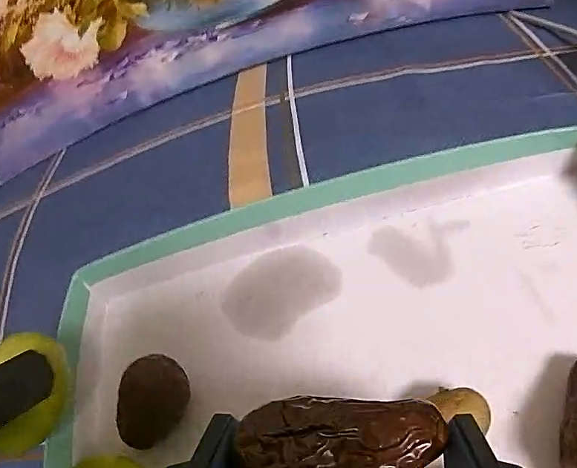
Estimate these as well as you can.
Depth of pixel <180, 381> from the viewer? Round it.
Estimated at 7 in.
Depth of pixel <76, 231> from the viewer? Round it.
Estimated at 12 in.
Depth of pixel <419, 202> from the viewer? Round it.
Estimated at 9 in.
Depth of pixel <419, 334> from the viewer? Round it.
Estimated at 7 in.
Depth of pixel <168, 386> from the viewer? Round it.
Estimated at 7 in.
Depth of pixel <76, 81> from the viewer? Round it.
Estimated at 15 in.
